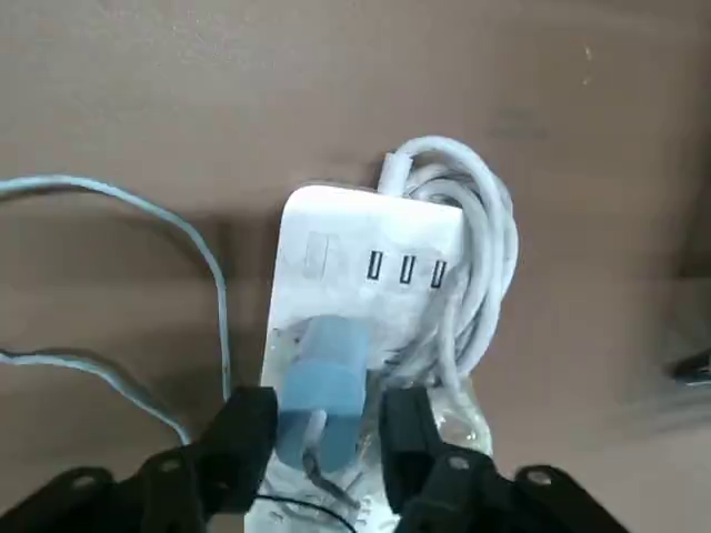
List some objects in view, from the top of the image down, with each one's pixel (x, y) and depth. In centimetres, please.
white power strip: [380, 260]; 17.7 cm
white coiled cable: [462, 327]; 17.0 cm
blue plug adapter: [327, 375]; 13.4 cm
light blue cable: [116, 380]; 19.0 cm

